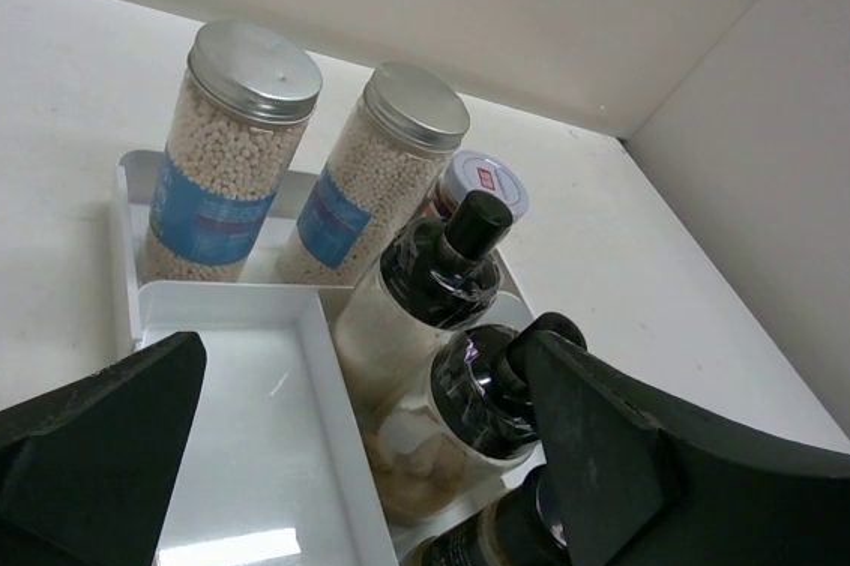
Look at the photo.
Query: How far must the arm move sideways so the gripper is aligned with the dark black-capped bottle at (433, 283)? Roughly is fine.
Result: Right by 3 centimetres
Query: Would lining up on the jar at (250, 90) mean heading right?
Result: No
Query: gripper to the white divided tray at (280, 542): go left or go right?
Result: Left
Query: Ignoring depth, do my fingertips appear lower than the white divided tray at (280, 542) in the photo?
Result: No
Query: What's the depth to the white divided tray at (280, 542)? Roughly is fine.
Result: ~28 centimetres
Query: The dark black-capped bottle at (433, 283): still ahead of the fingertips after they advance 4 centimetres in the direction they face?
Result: Yes
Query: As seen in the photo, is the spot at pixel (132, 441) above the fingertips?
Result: No
